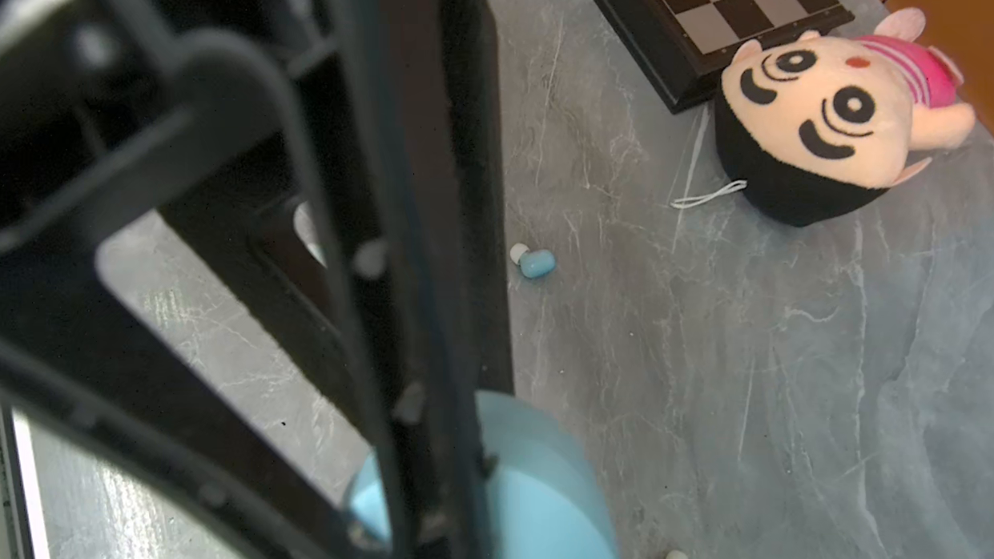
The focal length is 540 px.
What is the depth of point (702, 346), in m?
0.338
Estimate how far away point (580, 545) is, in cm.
6.8
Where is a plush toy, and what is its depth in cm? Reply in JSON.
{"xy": [827, 125], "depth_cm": 30.8}
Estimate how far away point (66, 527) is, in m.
0.259
